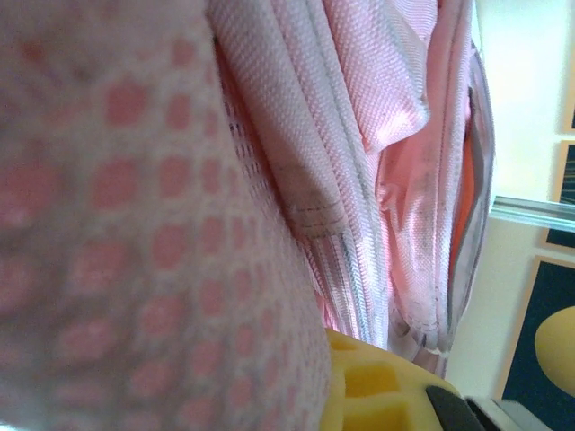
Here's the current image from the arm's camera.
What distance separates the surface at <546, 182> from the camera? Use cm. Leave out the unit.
70.0

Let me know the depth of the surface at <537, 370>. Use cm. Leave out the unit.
67.4

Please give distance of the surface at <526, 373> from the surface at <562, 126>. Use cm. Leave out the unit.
46.3

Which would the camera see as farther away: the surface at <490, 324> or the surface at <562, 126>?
surface at <490, 324>

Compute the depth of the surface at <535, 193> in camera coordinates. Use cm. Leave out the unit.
74.6

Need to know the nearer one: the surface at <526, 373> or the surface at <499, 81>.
surface at <499, 81>

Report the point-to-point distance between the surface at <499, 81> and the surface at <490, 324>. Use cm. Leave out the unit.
49.0

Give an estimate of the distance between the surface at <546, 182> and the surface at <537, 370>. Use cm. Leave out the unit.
36.5

